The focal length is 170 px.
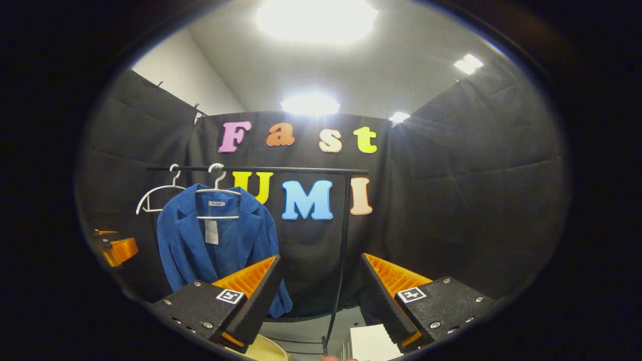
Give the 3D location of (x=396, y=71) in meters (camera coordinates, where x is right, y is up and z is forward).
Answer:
(1.138, 1.966, 1.655)

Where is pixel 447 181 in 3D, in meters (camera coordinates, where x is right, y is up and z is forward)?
(0.624, 0.017, 0.628)

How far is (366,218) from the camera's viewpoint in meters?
1.10

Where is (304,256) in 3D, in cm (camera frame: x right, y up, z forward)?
(-12.5, -57.1, 102.2)

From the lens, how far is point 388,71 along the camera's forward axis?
1.71 metres

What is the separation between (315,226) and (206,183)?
949mm

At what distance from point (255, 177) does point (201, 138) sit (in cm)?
70.8

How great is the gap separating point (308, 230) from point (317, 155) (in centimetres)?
63.4

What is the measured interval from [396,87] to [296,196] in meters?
2.64

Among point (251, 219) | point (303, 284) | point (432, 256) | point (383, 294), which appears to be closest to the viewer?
point (383, 294)

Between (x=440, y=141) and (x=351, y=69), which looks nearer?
(x=440, y=141)

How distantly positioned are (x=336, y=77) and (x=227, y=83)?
6.352 ft

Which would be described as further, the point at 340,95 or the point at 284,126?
the point at 340,95

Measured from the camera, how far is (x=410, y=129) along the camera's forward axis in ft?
3.25

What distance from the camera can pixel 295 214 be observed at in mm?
1093

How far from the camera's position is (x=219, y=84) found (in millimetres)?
1811

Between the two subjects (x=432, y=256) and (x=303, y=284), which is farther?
(x=303, y=284)

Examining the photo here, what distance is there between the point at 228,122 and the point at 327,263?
1.54 metres

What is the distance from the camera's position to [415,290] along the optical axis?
2.48 inches

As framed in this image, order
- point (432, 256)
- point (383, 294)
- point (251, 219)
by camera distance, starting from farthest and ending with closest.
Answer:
point (432, 256) > point (251, 219) > point (383, 294)

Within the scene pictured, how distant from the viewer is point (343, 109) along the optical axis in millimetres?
2972

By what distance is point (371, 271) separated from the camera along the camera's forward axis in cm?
11.4

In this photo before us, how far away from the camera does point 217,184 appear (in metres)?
0.42
